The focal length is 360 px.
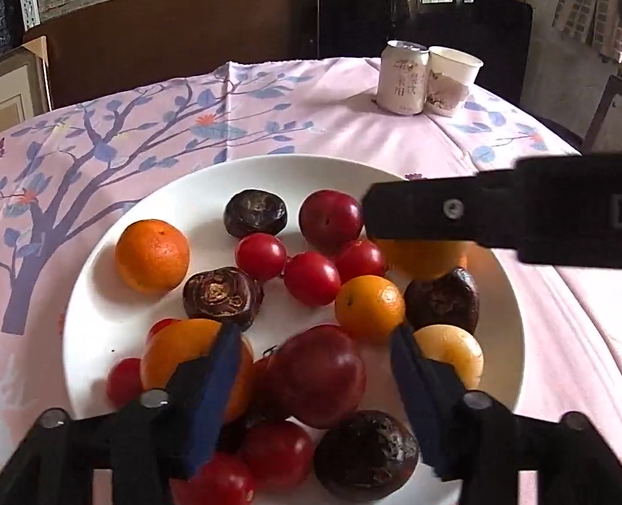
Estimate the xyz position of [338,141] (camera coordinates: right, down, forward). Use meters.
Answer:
(0.029, -0.118, 0.364)

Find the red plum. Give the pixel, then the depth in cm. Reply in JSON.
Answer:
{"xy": [317, 376], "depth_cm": 12.9}

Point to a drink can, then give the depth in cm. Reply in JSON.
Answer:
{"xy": [401, 78], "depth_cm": 39.0}

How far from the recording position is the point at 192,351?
0.12m

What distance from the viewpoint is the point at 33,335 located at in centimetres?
18.3

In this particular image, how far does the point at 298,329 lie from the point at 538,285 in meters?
0.18

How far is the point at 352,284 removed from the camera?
0.588 feet

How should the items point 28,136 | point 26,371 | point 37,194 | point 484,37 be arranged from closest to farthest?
point 26,371
point 37,194
point 28,136
point 484,37

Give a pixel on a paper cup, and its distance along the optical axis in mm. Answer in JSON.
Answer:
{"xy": [453, 81], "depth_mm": 391}

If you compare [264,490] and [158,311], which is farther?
[158,311]

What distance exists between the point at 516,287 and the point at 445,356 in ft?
0.41

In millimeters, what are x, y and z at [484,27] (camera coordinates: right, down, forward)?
(666, -861, 1046)

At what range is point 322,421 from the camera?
5.21 inches

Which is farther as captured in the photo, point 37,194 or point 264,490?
point 37,194

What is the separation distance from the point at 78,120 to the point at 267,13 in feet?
2.59

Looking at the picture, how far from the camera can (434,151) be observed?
14.16 inches

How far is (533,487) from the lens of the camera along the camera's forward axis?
0.13m

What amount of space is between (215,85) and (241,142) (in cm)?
16.7

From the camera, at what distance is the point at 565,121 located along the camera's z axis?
1158 millimetres

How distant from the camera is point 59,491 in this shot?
0.04m

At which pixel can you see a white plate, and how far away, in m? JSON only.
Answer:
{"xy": [106, 303], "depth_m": 0.183}
